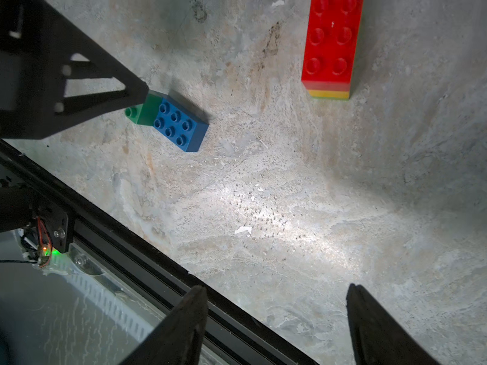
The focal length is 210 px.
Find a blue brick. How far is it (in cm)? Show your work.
Pixel: (176, 123)
Endpoints: (169, 139), (189, 112)
Size in pixels = √((189 − 169)² + (139 − 112)²) = 34 px
True size ≈ 3.2 cm
Distance = focal length × true size / size in pixels = 210 × 3.2 / 34 = 19.8 cm
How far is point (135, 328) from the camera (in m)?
0.28
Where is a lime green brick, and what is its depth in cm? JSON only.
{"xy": [142, 114], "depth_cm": 19.7}
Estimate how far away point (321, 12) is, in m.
0.12
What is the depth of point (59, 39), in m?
0.11
